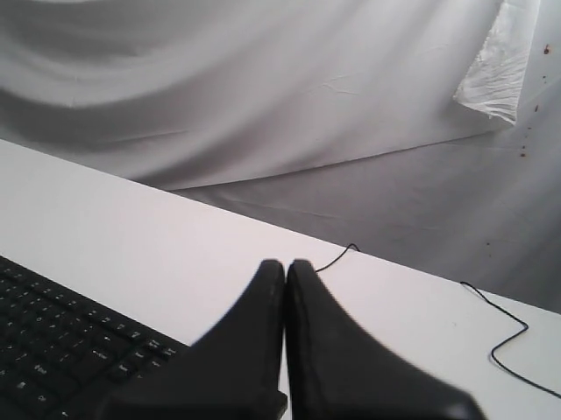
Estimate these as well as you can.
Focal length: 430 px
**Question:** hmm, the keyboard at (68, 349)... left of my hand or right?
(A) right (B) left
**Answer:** (B)

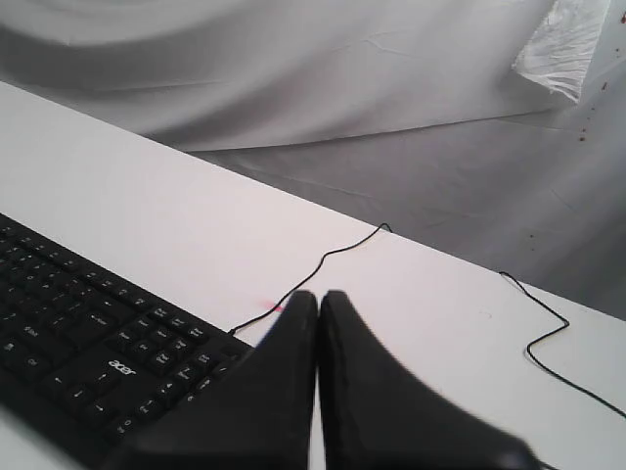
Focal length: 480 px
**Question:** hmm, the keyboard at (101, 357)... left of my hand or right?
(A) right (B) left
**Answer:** (B)

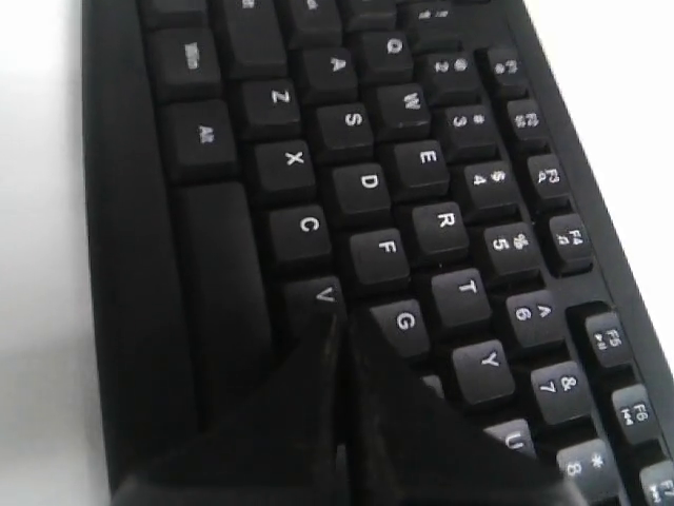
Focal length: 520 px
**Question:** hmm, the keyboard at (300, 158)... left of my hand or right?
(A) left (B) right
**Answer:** (A)

